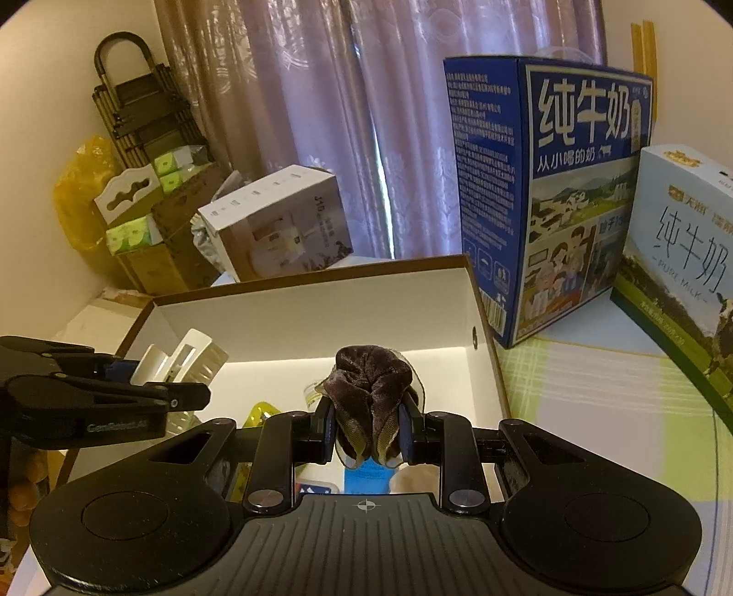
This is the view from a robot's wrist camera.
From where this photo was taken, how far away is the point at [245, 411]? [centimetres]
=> 34.6
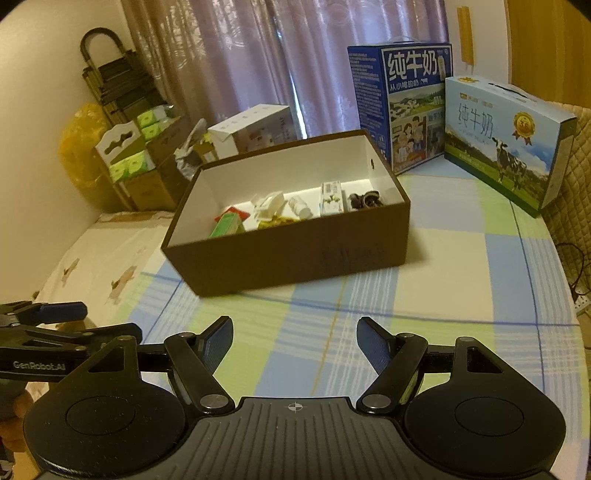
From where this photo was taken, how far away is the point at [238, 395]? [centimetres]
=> 31.3
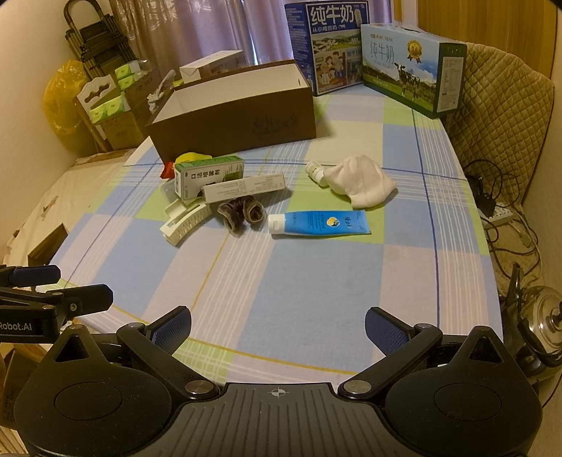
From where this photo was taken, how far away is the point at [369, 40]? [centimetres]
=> 58.6
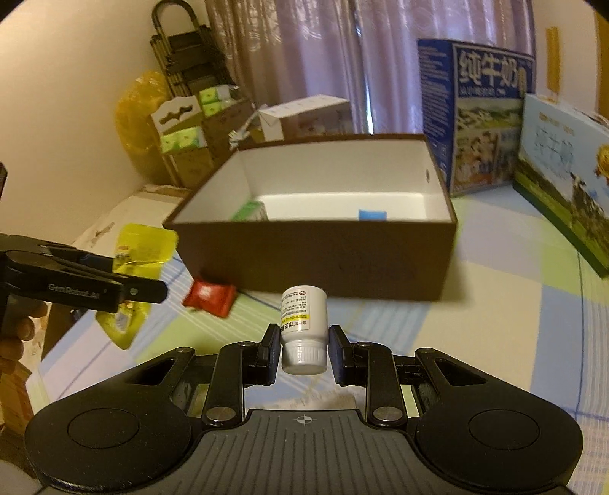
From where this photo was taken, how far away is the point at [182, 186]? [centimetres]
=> 137.8
